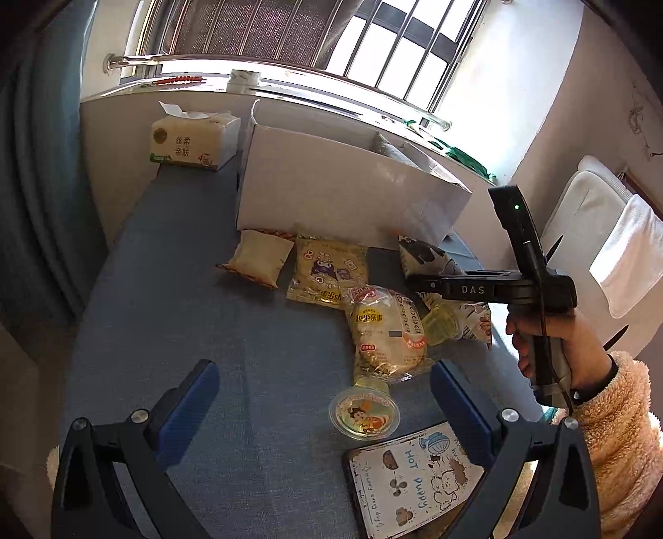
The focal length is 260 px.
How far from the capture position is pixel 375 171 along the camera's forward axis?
0.788 ft

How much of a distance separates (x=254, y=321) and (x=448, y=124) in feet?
3.691

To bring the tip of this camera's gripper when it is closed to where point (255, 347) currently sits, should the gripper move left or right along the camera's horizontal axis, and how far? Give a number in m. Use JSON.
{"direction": "left", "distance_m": 0.053}

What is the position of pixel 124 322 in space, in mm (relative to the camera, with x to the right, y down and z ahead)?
(-157, 27, 151)

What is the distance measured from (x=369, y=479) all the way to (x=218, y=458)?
95 millimetres

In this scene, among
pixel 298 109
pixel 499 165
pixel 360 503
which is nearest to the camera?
pixel 360 503

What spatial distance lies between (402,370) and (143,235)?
0.931 ft

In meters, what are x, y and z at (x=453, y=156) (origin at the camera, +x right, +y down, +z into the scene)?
(0.369, -0.380, 0.603)

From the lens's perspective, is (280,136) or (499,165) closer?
(280,136)

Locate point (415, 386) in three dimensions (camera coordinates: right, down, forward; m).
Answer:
(0.078, 0.086, 0.203)

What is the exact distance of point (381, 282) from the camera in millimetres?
284

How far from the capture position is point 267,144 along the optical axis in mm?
198

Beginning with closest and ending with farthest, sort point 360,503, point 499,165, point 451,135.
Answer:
point 360,503 < point 499,165 < point 451,135

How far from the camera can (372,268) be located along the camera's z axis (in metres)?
0.297

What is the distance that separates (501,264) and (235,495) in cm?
118.6

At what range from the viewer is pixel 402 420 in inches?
6.93

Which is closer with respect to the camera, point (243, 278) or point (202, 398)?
point (202, 398)

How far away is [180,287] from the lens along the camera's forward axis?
0.192m

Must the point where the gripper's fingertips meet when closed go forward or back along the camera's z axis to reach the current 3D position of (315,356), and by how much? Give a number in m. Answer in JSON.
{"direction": "forward", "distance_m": 0.064}

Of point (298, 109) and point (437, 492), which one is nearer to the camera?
point (437, 492)

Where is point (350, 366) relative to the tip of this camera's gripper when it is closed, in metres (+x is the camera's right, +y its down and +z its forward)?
(0.019, 0.029, 0.067)

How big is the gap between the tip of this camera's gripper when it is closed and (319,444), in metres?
0.071

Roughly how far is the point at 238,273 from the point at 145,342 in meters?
0.098

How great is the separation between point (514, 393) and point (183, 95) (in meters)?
0.706

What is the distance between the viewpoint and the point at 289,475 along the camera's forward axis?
0.126 m

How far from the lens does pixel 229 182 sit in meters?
0.331

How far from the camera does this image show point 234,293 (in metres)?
0.208
